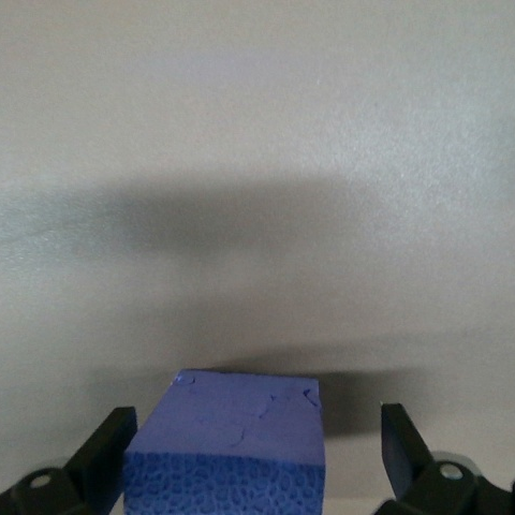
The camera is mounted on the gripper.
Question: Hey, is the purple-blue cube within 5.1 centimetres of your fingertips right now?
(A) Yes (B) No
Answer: (A)

